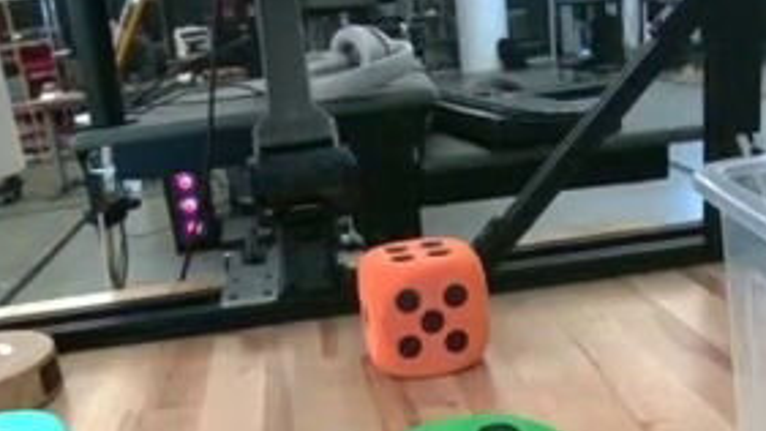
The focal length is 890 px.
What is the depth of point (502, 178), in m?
1.065
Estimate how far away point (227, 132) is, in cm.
107.0
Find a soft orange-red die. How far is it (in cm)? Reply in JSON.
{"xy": [418, 279], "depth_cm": 59.1}
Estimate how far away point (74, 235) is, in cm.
438.6
